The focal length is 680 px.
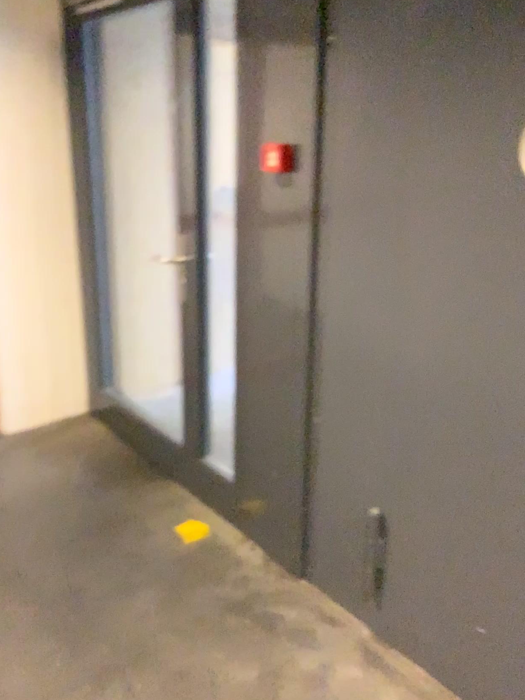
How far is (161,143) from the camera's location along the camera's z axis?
3.79 metres

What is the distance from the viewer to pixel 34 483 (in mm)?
3116

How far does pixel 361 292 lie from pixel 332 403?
0.41m

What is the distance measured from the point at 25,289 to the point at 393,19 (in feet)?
7.89

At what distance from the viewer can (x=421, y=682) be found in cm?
205

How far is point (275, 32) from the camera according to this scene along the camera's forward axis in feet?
7.14

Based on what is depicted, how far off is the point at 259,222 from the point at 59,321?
1720 mm

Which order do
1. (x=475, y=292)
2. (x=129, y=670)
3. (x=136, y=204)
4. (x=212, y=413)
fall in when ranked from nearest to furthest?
1. (x=475, y=292)
2. (x=129, y=670)
3. (x=212, y=413)
4. (x=136, y=204)

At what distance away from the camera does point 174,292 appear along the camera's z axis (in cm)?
406

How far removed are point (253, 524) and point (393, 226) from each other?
1412 millimetres

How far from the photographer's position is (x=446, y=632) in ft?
6.61

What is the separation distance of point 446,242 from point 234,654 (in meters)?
1.41

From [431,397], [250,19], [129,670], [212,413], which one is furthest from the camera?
[212,413]

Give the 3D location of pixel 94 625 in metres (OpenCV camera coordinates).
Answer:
(-0.55, 0.90, 2.25)

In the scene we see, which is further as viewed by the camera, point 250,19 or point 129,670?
point 250,19

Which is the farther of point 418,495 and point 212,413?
point 212,413

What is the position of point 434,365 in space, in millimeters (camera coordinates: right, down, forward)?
(477, 43, 1894)

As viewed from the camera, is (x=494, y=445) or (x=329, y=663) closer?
(x=494, y=445)

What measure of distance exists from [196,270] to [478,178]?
1435mm

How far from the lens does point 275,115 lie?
224 cm

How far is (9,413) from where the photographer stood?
3648 millimetres

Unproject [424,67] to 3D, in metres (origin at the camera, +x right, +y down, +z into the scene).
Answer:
(0.42, -0.73, 1.75)

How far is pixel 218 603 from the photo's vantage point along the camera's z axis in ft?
7.77
